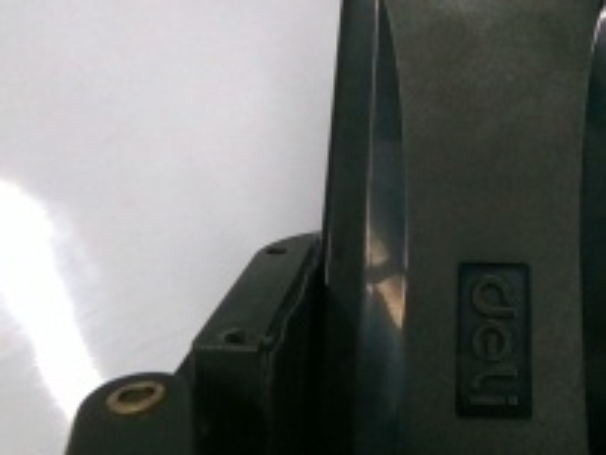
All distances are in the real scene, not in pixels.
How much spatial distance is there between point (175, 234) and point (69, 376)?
0.103 feet

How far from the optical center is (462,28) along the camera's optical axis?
8.7 centimetres

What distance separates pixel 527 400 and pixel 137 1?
4.75 inches

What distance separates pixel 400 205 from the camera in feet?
0.27

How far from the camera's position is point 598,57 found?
0.08 meters

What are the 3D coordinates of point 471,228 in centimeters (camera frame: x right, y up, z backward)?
(2.1, 0.0, -7.8)

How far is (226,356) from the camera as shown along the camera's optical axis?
0.211 ft

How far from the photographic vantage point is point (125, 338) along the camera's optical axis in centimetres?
12.5

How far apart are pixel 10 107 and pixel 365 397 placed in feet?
0.35

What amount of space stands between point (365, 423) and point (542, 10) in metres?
0.06

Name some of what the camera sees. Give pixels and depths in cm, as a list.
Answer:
- eraser (486, 175): 8.0 cm

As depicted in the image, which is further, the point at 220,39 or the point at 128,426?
the point at 220,39

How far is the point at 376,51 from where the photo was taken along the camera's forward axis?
8.9cm

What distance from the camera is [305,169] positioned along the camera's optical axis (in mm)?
130

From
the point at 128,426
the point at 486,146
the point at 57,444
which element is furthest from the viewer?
the point at 57,444

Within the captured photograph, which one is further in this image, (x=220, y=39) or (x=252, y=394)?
(x=220, y=39)

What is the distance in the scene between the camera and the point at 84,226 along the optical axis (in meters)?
0.13

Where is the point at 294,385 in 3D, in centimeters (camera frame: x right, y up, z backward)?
(-0.1, -1.7, -7.2)
